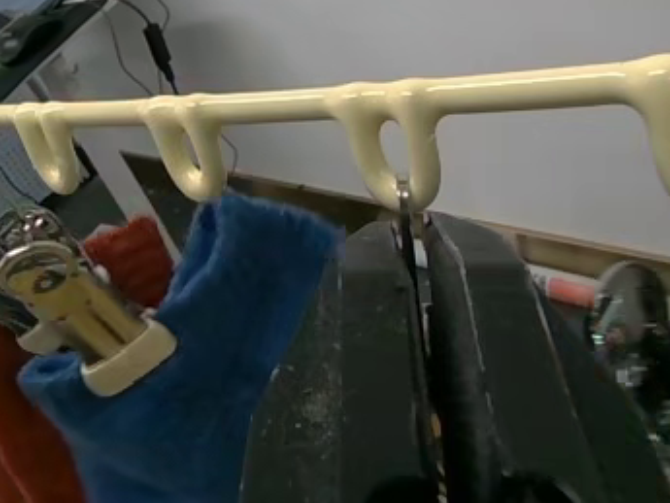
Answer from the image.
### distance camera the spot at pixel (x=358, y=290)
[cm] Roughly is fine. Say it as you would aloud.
Eight centimetres.

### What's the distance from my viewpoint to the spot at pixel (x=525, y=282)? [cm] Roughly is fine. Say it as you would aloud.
Eight centimetres.

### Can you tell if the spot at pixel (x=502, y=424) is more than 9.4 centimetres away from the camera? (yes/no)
No.

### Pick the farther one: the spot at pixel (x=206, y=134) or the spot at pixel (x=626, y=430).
The spot at pixel (x=206, y=134).

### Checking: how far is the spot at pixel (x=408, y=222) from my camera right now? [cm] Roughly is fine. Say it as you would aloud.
Ten centimetres.

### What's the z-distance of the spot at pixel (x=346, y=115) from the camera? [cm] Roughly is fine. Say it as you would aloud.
Ten centimetres.

